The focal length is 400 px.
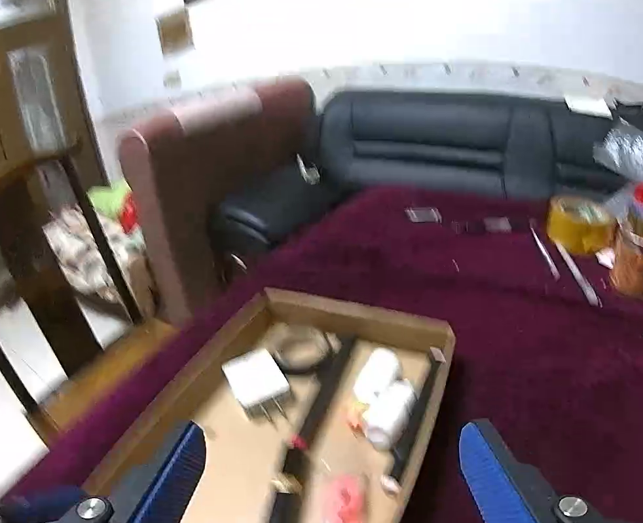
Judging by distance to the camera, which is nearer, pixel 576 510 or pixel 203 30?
pixel 576 510

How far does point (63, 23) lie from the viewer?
91.42 inches

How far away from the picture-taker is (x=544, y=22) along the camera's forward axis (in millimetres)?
1221

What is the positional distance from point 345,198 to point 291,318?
1.271m

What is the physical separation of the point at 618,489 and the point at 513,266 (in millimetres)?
330

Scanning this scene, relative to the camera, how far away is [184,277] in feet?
4.782

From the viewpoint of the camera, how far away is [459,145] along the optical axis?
142.5 centimetres

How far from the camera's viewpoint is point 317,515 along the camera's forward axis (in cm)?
23.9

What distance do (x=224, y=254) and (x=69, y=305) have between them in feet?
2.500

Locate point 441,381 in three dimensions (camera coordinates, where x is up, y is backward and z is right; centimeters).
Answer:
(-9.2, -29.6, 9.5)

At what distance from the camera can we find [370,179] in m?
1.566

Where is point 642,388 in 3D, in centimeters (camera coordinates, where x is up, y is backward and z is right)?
(-11.0, -28.1, 30.9)

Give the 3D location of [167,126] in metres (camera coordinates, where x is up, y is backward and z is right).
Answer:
(0.466, -1.244, -0.513)

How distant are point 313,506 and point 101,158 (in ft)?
11.298

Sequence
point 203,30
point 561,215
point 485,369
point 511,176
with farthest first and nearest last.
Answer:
point 203,30 > point 511,176 > point 561,215 > point 485,369

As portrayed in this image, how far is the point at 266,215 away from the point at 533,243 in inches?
40.18

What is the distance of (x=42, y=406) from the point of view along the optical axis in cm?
72.9

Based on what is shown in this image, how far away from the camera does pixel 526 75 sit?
1.373 m

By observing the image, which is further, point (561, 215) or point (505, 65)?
point (505, 65)

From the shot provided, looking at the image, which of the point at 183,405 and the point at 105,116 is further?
the point at 105,116

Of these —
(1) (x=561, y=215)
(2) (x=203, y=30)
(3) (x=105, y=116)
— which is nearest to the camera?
(1) (x=561, y=215)

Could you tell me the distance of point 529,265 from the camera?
48.6 cm

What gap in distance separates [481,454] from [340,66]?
6.390 feet
